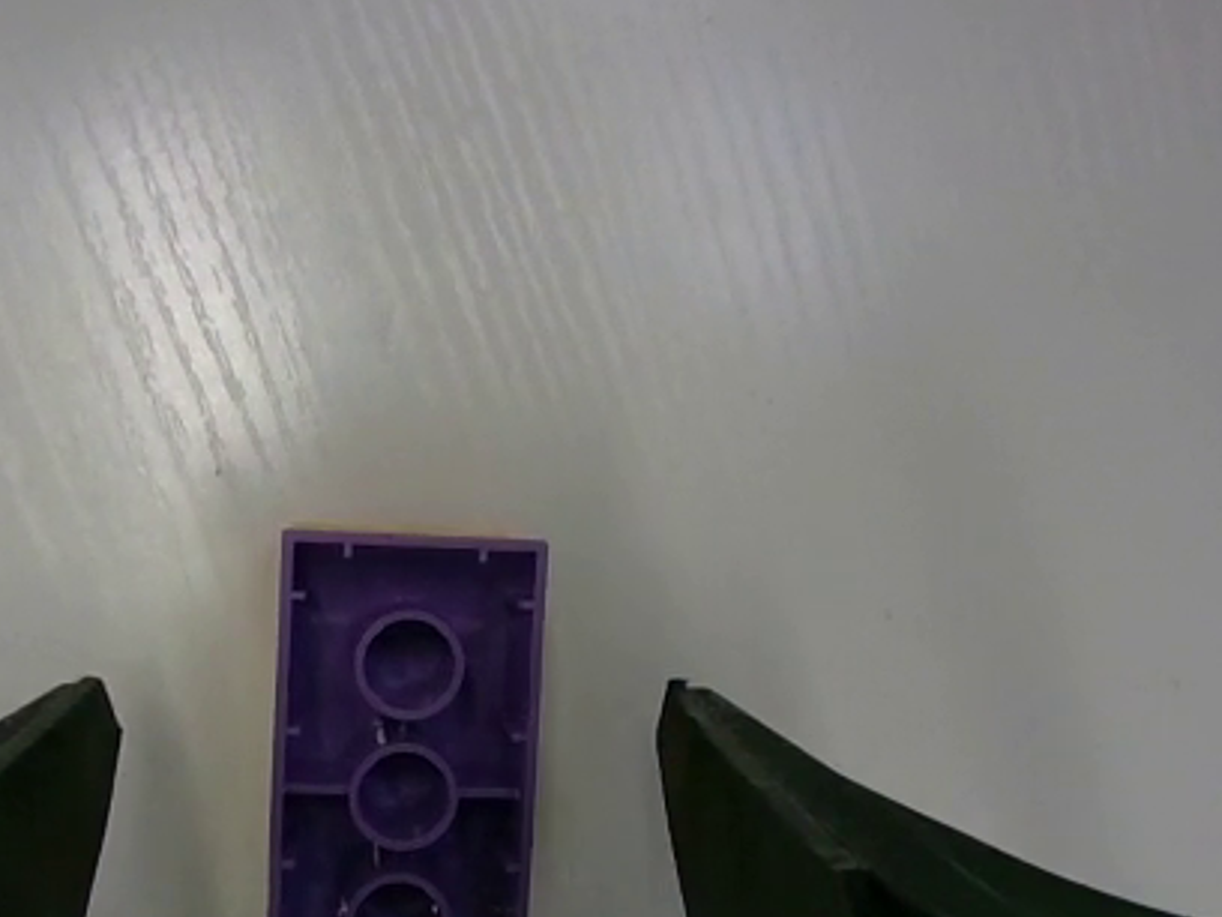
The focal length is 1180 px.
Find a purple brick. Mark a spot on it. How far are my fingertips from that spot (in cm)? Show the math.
Where the fingertips would meet: at (383, 720), depth: about 14.9 cm
Purple brick: at (408, 633), depth: about 14.3 cm
Ahead = object depth - fingertip depth = 14.3 - 14.9 = -0.6 cm
Right of the fingertips: about 0.3 cm
Down from the fingertips: about -1.1 cm
Straight-line distance = sqrt(ahead^2 + right^2 + down^2) = sqrt((-0.6)^2 + 0.3^2 + (-1.1)^2) = 1.3 cm
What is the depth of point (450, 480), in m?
0.181
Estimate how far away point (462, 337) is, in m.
0.180
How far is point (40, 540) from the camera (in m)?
0.176
